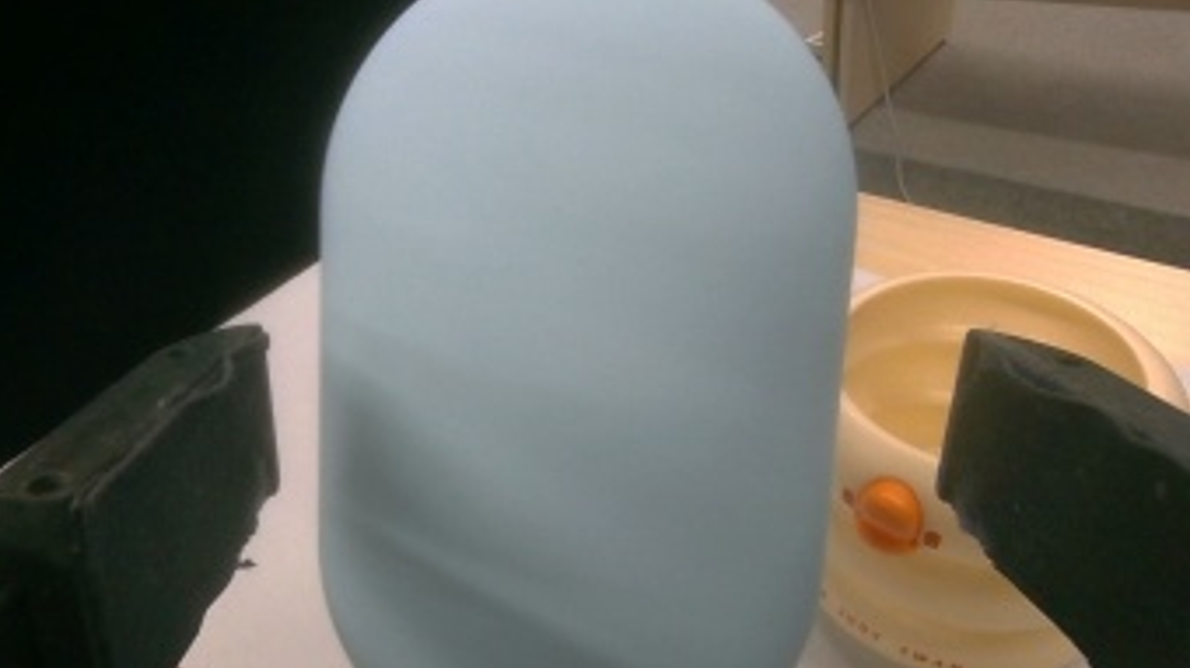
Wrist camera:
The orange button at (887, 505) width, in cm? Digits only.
1.7
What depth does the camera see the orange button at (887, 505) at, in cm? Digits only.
19.7
